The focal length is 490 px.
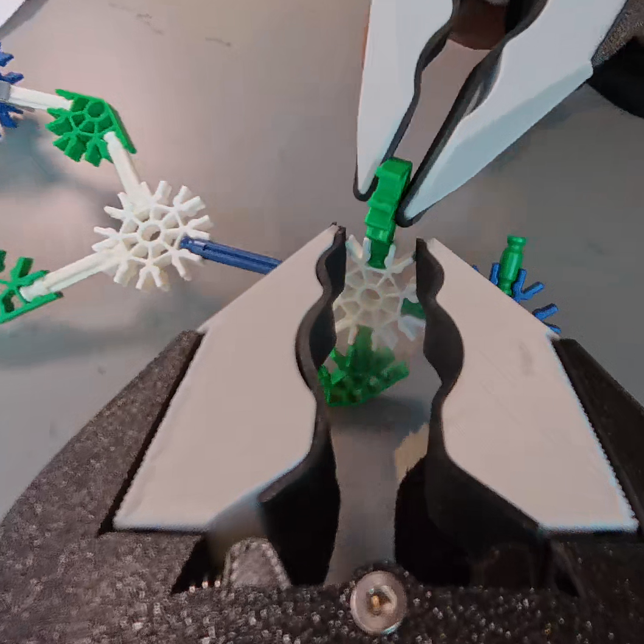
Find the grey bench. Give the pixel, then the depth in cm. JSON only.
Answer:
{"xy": [246, 35], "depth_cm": 25.0}

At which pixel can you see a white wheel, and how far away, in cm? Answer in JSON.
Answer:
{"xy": [373, 297], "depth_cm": 14.7}

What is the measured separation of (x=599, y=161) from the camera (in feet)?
0.76

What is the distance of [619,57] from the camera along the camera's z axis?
244 millimetres

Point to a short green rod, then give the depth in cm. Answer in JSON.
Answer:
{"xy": [385, 212], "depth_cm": 12.9}

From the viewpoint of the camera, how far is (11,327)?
0.592 feet

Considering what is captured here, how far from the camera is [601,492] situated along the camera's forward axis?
2.53 inches

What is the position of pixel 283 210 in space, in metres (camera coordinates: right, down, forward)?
(-0.013, -0.048, 0.207)

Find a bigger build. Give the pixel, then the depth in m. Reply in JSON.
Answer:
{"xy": [148, 235], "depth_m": 0.168}

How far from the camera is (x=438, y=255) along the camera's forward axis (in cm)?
11.9

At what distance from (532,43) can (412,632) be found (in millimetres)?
131

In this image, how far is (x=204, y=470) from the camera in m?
0.07

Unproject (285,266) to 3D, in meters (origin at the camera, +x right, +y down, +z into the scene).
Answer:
(-0.007, -0.014, 0.118)

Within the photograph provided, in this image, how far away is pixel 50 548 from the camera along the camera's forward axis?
2.68 inches

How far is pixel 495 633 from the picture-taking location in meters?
0.05
